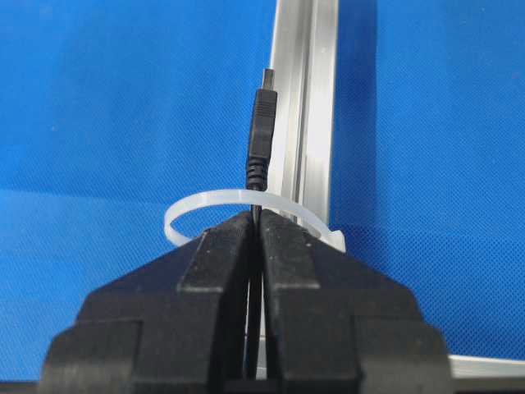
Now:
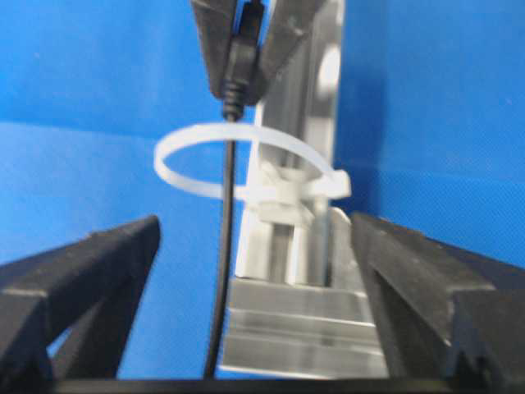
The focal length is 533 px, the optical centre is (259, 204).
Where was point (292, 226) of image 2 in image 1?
hidden
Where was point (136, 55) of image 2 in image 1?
[144, 127]
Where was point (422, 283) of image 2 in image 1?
on the gripper
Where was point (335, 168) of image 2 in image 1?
[331, 228]
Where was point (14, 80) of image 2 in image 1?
[30, 152]
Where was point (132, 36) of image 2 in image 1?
[140, 110]
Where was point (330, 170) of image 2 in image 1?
[326, 230]
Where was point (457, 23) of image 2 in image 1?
[440, 92]
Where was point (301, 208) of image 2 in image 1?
hidden
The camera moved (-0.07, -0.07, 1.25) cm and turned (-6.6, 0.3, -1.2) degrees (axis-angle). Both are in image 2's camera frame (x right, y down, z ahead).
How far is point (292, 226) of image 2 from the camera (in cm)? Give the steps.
In image 1: hidden, so can't triangulate
Depth ≈ 18.2 cm
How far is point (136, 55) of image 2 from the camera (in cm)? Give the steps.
In image 1: (144, 127)
Lens distortion: small
Corrected for the turn = (144, 127) rotated by (6.6, -0.3, 1.2) degrees = (141, 60)
Parallax in x = 141 - 136 = 5 px, too small to triangulate
Depth ≈ 23.7 cm
